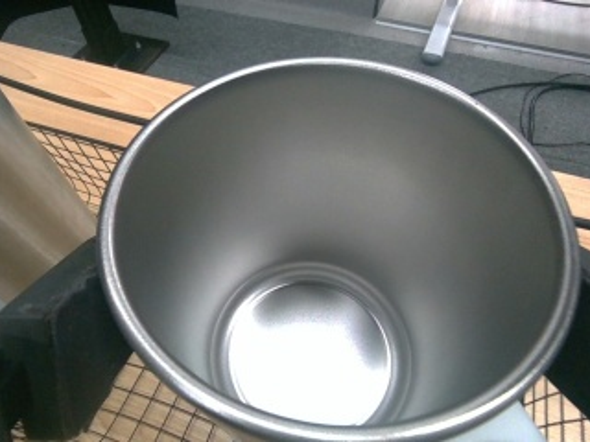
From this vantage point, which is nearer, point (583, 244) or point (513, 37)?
point (583, 244)

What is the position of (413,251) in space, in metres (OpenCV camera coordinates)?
(0.031, 0.008, 0.105)

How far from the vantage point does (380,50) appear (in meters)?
1.42

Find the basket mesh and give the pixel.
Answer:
(142, 409)

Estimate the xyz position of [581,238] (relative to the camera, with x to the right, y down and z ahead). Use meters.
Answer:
(0.198, 0.012, 0.279)

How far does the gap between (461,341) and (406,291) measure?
0.076 feet

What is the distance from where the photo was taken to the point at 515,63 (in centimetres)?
141.2

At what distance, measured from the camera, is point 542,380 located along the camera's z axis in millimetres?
226

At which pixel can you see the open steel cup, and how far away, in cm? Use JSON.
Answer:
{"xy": [330, 240], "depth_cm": 12.0}

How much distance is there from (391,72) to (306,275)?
66 millimetres

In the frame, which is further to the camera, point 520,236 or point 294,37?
point 294,37

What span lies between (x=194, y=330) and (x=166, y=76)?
1449 millimetres

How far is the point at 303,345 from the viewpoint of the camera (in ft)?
0.38

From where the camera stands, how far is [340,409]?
0.338 ft

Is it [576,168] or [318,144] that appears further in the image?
[576,168]

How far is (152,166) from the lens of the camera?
80 millimetres

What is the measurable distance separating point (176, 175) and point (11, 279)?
0.12 meters

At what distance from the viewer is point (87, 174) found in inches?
12.45

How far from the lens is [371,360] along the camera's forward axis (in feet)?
0.37
